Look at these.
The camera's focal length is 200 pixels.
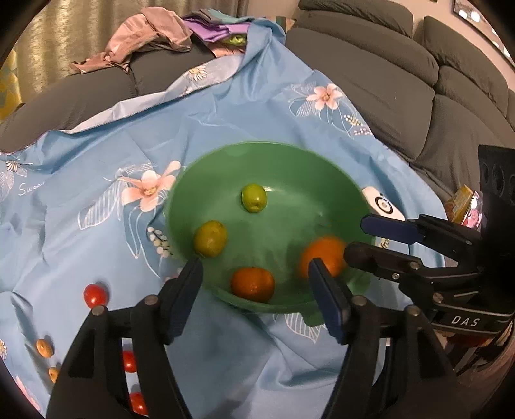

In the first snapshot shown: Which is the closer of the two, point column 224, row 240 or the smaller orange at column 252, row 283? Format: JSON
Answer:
{"estimate": "smaller orange at column 252, row 283"}
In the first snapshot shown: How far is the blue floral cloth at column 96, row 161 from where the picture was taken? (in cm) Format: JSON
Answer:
{"estimate_cm": 30.1}
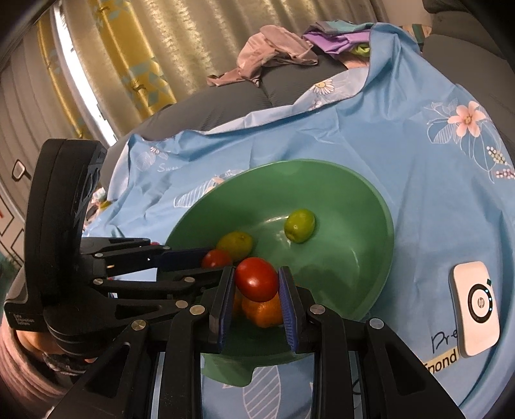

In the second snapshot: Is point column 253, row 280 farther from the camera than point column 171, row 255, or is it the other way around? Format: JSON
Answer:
{"estimate": "point column 171, row 255"}
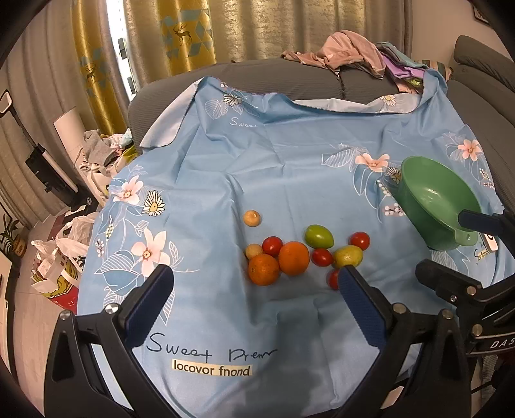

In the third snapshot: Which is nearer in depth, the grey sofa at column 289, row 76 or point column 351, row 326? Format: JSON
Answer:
{"estimate": "point column 351, row 326"}
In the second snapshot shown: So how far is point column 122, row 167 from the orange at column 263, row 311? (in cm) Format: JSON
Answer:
{"estimate_cm": 73.6}
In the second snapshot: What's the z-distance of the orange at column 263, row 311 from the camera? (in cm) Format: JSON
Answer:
{"estimate_cm": 14.7}
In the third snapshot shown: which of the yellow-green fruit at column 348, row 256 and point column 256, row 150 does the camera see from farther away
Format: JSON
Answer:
{"estimate": "point column 256, row 150"}
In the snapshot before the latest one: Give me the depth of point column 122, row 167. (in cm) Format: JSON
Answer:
{"estimate_cm": 60.4}
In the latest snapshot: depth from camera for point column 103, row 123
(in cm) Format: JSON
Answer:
{"estimate_cm": 79.2}
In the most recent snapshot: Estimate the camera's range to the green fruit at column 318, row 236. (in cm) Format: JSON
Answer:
{"estimate_cm": 26.7}
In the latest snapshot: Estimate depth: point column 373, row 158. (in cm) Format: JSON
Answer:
{"estimate_cm": 41.0}
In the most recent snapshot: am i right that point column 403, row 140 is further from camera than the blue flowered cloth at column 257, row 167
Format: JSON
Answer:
{"estimate": true}
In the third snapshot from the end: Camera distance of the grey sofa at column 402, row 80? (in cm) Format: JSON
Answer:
{"estimate_cm": 46.4}
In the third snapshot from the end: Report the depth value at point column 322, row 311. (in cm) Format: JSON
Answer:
{"estimate_cm": 8.3}
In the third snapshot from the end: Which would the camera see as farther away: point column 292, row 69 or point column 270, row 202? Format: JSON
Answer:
{"estimate": "point column 292, row 69"}
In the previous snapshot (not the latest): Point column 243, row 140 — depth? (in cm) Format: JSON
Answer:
{"estimate_cm": 54.4}
